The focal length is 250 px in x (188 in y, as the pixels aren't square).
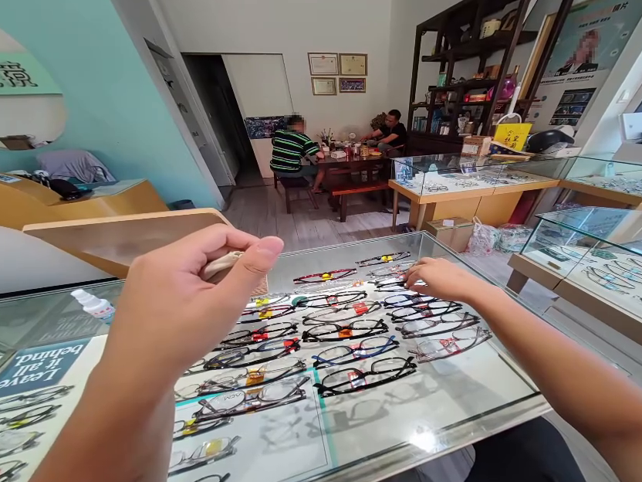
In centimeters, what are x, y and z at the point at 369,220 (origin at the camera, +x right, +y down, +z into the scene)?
(50.8, -27.4, 245.0)

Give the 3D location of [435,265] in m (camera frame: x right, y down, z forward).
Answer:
(0.198, 0.056, 0.397)

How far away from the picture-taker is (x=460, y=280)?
0.355 m

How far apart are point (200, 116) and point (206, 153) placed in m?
0.595

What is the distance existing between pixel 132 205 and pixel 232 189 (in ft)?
7.717

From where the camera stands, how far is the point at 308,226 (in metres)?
2.459

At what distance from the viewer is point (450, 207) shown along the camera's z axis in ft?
5.623

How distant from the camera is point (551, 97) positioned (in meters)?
1.495

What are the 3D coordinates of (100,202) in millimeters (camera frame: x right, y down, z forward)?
(-1296, -299, 1692)

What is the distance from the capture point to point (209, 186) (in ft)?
9.458

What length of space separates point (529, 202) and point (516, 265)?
1.531m

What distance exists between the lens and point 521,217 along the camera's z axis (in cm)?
188.8

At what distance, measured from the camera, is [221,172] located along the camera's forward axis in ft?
11.071

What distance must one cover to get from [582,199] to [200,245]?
2.457 meters

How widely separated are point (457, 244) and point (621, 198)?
39.44 inches

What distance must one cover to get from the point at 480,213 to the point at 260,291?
76.45 inches

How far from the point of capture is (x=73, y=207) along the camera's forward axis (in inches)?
64.52

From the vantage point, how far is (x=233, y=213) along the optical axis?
292.8 cm
